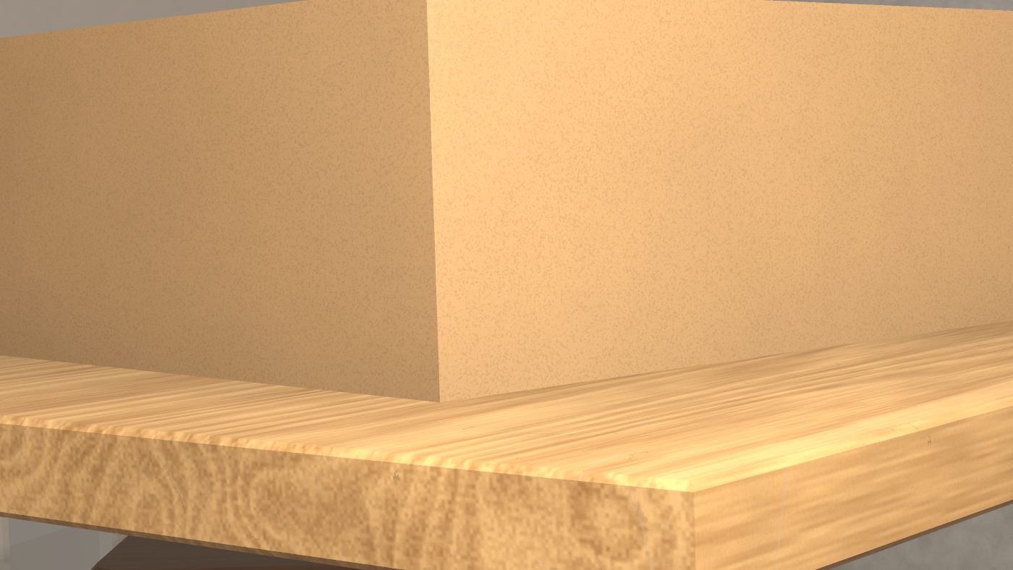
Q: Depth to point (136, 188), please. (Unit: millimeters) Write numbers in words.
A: Six hundred ninety-five millimetres
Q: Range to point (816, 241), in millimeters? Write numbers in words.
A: Seven hundred two millimetres
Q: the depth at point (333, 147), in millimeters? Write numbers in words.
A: Six hundred thirteen millimetres
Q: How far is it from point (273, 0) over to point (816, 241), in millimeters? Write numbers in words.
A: Four thousand three hundred eighty-two millimetres
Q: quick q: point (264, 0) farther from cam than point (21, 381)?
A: Yes
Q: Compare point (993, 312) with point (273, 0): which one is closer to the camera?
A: Point (993, 312)
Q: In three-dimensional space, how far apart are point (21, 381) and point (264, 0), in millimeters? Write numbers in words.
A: Four thousand three hundred sixty-four millimetres
